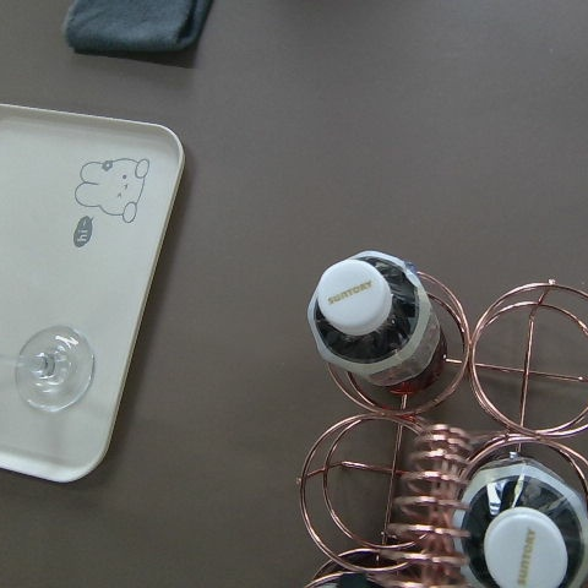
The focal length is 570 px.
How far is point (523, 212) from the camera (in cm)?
46.6
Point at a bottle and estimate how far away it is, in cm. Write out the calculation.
Location: (371, 317)
Opposite edges: (318, 350), (431, 305)
Apparent size = sqrt((431 - 318)^2 + (350 - 305)^2) = 122 px
True size: about 6.6 cm
Depth = focal length * true size / apparent size = 570 * 6.6 / 122 = 30.8 cm
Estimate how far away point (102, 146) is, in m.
0.516
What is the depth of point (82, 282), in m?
0.491
